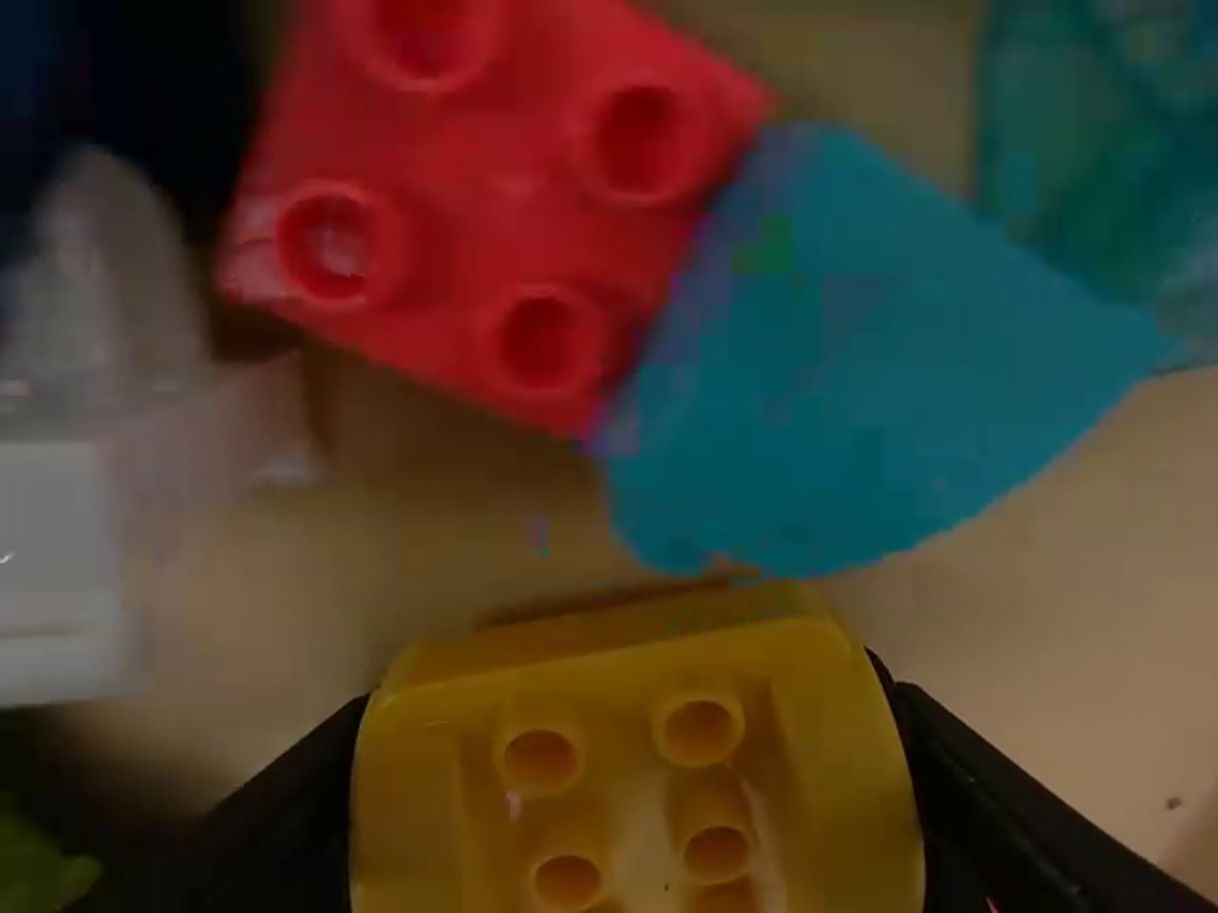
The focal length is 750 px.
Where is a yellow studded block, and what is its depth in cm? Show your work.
Location: (609, 676)
Endpoints: (356, 749), (901, 749)
Size in pixels = 901 - 356 = 545 px
Real size ≈ 5.5 cm
Distance = focal length × real size / size in pixels = 750 × 5.5 / 545 = 7.6 cm
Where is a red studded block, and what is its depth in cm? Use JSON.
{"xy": [450, 210], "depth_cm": 6.0}
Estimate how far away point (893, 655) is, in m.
0.11
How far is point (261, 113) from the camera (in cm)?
7.1
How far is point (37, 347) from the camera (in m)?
0.05
